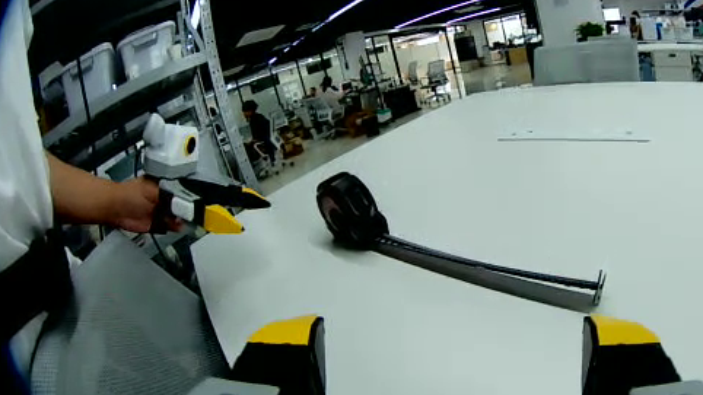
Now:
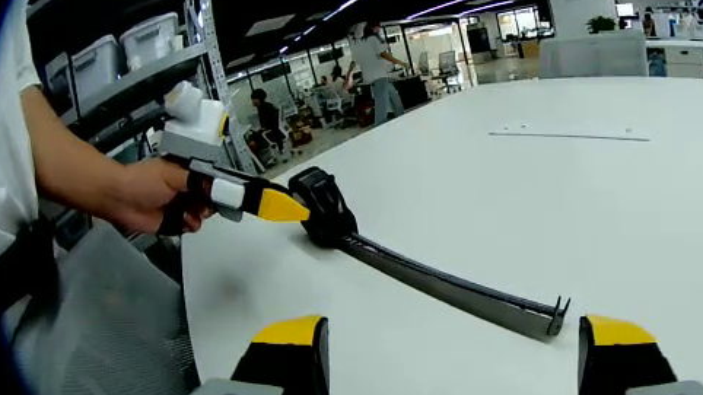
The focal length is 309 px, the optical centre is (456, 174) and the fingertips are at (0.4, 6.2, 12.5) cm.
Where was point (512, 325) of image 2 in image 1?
[557, 302]
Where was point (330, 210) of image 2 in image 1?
[363, 213]
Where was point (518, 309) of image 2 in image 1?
[561, 288]
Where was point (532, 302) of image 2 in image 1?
[575, 279]
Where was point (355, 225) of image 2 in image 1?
[386, 227]
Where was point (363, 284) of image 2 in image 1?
[404, 280]
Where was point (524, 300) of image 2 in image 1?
[567, 279]
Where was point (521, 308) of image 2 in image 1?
[564, 286]
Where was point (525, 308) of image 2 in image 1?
[569, 285]
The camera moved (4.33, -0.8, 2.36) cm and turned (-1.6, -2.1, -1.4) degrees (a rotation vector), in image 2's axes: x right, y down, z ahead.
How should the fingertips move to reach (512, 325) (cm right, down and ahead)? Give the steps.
Same point in image 1: (557, 302)
Lens distortion: too large to triangulate
Depth ≈ 18.4 cm
Right of the camera ≈ 3.7 cm
Down from the camera ≈ 10.0 cm
Offset = (right, down, depth) − fingertips = (3.7, 10.0, 18.4) − (0.4, 6.2, 12.5) = (3.3, 3.8, 5.9) cm
Between the fingers? no
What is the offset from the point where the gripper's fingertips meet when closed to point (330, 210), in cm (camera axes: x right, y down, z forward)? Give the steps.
Same point in image 1: (363, 213)
Lens distortion: too large to triangulate
Depth ≈ 31.3 cm
Right of the camera ≈ -13.6 cm
Down from the camera ≈ 3.9 cm
Offset = (right, down, depth) − fingertips = (-13.6, 3.9, 31.3) − (0.4, 6.2, 12.5) = (-14.0, -2.3, 18.8) cm
Between the fingers? no
